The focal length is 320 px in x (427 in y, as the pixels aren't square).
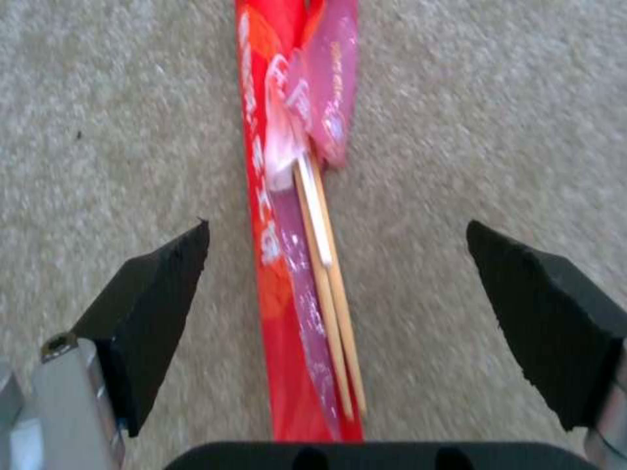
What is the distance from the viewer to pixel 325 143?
0.518 ft

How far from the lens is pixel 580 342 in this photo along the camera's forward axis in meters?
0.074

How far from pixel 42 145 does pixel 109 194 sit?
45 millimetres

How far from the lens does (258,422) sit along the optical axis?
0.144 metres

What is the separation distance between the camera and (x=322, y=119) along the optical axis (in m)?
0.159

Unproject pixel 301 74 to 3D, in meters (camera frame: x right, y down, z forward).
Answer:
(-0.007, -0.060, 0.159)

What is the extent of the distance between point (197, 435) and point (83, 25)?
0.187 meters

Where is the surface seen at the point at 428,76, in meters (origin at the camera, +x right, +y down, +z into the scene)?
(0.063, -0.067, 0.176)

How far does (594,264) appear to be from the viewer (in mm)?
155

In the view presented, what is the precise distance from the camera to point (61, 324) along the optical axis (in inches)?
6.07

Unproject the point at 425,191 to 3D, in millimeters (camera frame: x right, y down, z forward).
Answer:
(57, -17, 163)

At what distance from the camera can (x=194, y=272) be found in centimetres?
11.0

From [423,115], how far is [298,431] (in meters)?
0.134

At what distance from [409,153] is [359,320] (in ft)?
0.233

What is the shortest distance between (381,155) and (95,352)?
0.458 ft

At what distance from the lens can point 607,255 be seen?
0.511ft

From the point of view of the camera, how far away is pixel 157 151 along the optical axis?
170 mm

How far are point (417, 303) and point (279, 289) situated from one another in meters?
0.067

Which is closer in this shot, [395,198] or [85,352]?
[85,352]

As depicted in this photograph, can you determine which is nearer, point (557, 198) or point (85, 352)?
point (85, 352)

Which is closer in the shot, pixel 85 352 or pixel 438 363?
pixel 85 352
